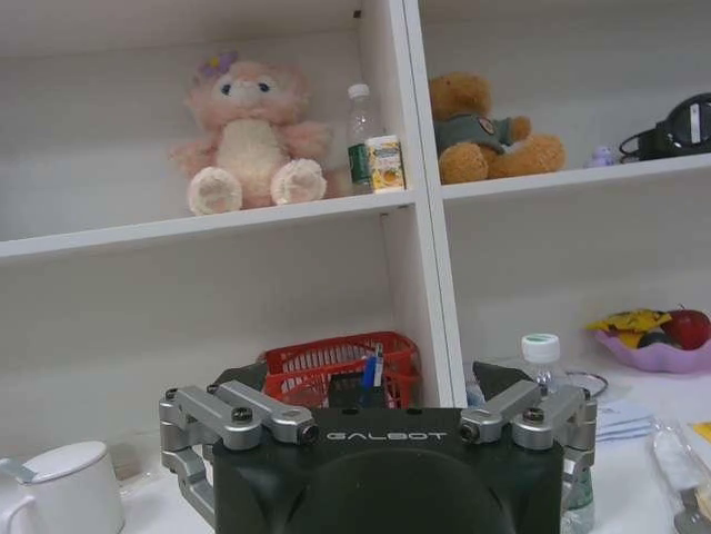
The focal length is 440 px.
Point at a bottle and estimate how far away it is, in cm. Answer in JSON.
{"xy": [539, 347], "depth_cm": 38.9}
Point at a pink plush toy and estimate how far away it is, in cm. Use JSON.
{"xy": [258, 158], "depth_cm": 63.8}
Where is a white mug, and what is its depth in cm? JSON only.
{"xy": [70, 488], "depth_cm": 44.7}
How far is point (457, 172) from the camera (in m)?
0.60
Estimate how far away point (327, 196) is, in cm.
72.2
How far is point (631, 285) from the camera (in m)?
0.88
